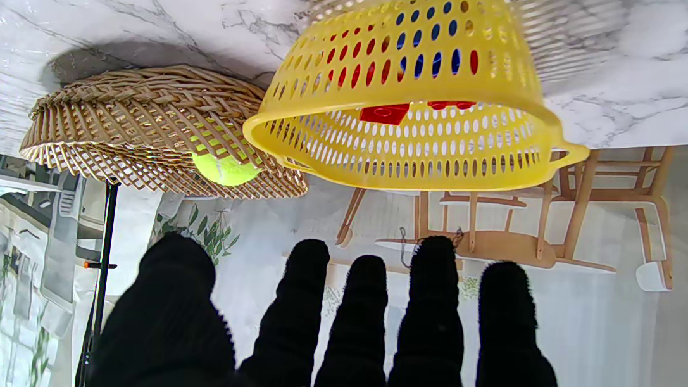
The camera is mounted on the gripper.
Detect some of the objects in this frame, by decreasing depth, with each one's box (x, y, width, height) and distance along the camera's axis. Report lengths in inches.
green potted plant: [157, 204, 82, 61]; 37.6 in
wooden chair: [375, 181, 240, 92]; 26.6 in
wooden chair: [552, 147, 121, 144]; 22.8 in
yellow tennis ball: [192, 153, 69, 33]; 11.9 in
red toy block: [360, 104, 50, 21]; 9.9 in
brown wicker basket: [20, 65, 288, 133]; 9.5 in

